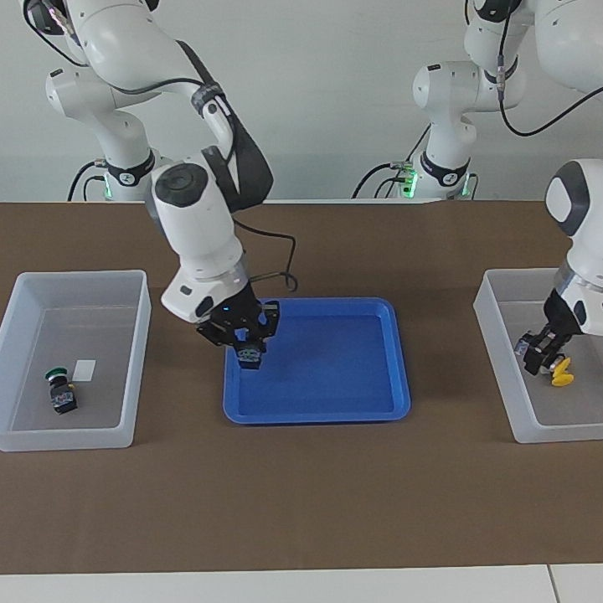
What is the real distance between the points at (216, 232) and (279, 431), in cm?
41.6
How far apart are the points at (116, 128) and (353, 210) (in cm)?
57.8
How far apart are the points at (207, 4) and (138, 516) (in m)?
1.352
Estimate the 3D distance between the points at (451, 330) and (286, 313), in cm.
33.6
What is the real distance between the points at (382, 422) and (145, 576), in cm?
45.3
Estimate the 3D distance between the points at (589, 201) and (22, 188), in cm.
195.7
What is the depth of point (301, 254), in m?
1.154
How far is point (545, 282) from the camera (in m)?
1.051
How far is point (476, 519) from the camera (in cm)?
82.7
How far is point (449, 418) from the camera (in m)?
0.929
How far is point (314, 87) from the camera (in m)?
1.694
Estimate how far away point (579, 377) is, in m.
0.975
